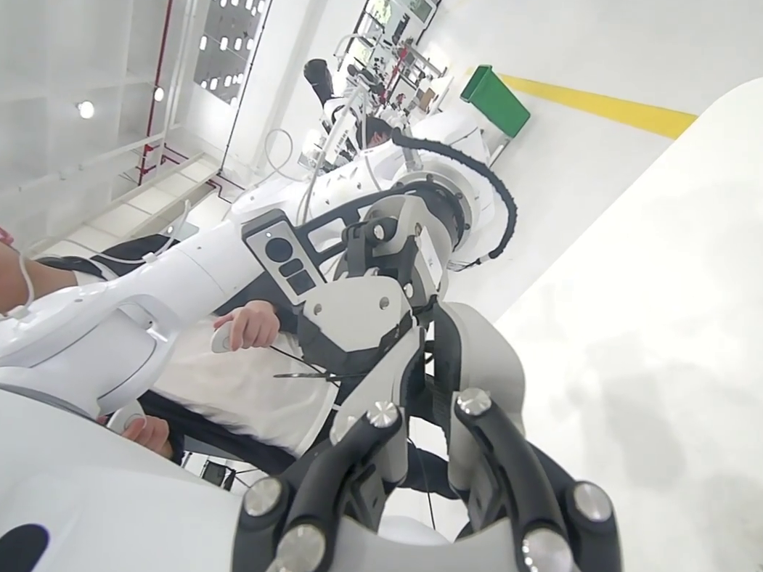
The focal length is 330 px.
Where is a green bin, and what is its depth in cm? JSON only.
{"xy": [484, 92], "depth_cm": 232.2}
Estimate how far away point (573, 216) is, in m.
1.647
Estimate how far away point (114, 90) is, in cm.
547.7
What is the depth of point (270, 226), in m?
0.223
